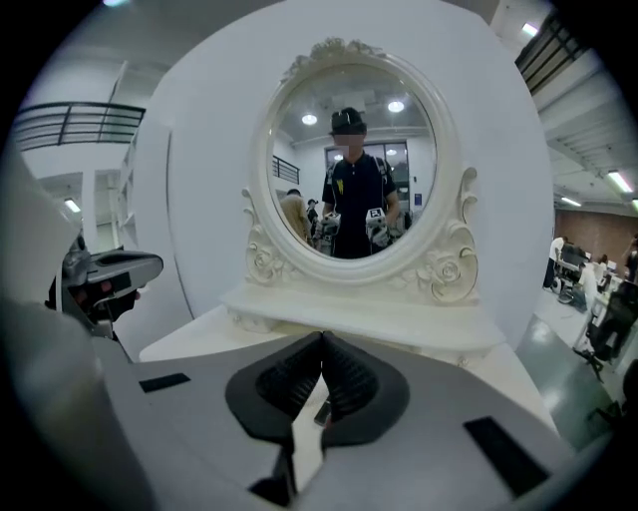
(1) I'd like to know the distance between the raised shelf seen at <359, 309> and the spot at pixel <234, 222>. Measure in millimeters.
Solution: Roughly 498 millimetres
(2) Estimate how far from the lens the raised shelf seen at <359, 309> is. Measure in millimeters.
Solution: Roughly 344 millimetres
(3) Is the spot at pixel <292, 264> located more distant from the camera compared to the spot at pixel <202, 275>? Yes or no?
Solution: No
(4) How far does the spot at pixel <439, 166> lie from the point of view of this shot in millimeters?
Solution: Roughly 258 millimetres
(5) distance camera the spot at pixel <281, 322>
Measure in millimeters.
Solution: Roughly 438 millimetres
